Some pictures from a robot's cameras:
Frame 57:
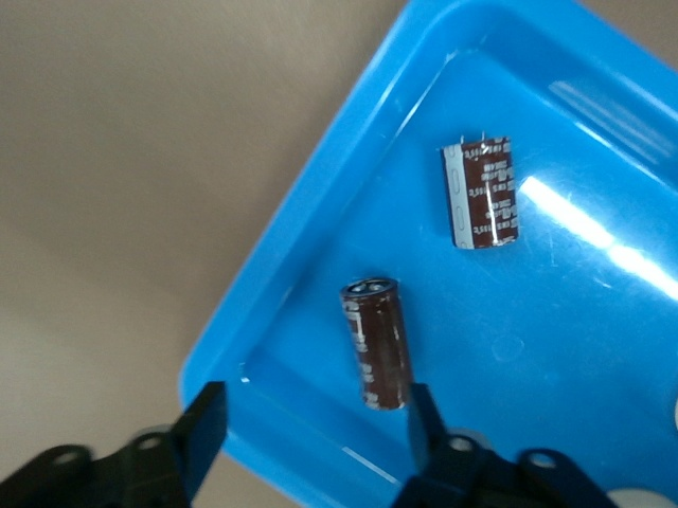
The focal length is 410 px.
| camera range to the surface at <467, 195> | 173 millimeters |
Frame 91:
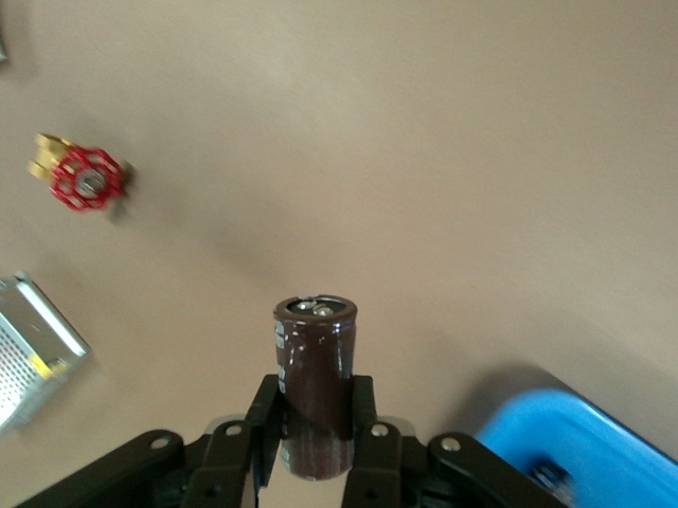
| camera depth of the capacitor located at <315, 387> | 141 millimeters |
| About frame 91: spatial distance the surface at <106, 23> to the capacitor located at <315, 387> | 346 millimeters |
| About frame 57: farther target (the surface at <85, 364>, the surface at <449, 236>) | the surface at <85, 364> |
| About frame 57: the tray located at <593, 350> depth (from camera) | 210 millimeters |
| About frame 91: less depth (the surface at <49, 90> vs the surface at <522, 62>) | the surface at <522, 62> |
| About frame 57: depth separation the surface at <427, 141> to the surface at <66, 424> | 75 millimeters |
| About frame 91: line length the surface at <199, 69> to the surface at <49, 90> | 141 millimeters |
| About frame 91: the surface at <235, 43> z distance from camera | 305 millimeters |
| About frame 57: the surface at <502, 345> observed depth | 216 millimeters |
